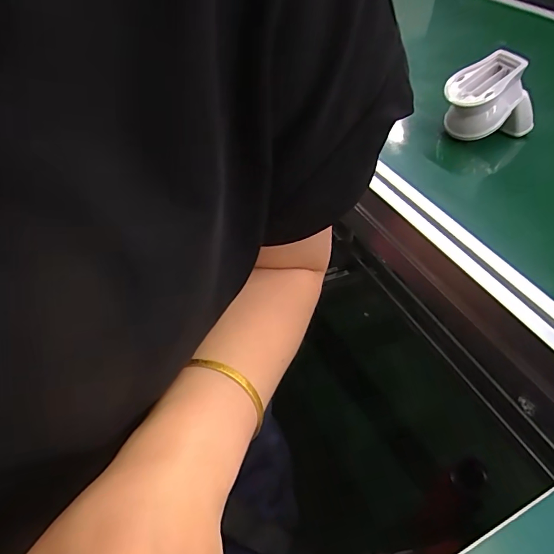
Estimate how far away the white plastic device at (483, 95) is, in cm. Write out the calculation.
Edges: (488, 55), (488, 135)
True size ≈ 9.4 cm
Apparent size = 135 - 55 = 80 px
Focal length ≈ 440 px
Depth = focal length · true size / apparent size = 440 · 9.4 / 80 = 51.7 cm
